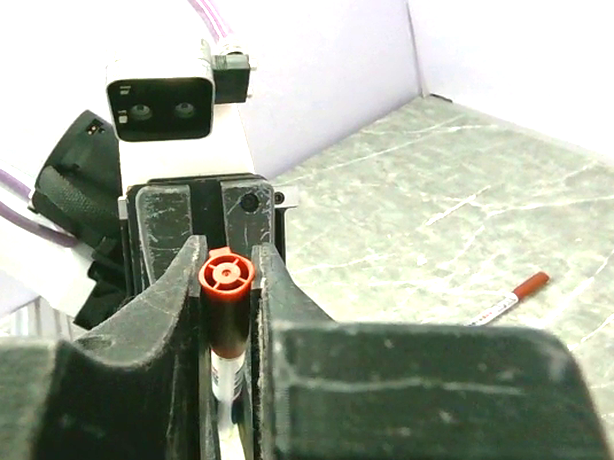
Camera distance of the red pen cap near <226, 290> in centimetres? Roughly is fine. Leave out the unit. 11
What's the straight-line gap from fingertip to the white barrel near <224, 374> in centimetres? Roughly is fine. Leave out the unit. 4
